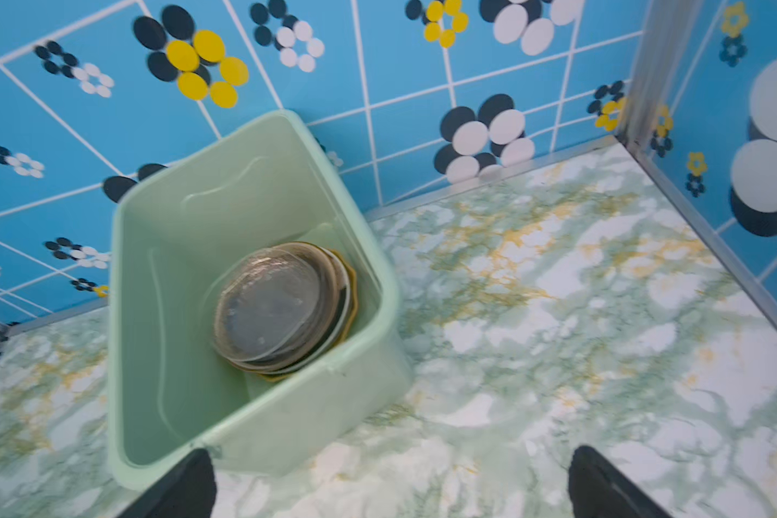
physical length of the bin located at (260, 192) - 15 inches
depth to the bin located at (260, 192) - 21 inches
width of the bin located at (260, 192) in scene - 10 inches
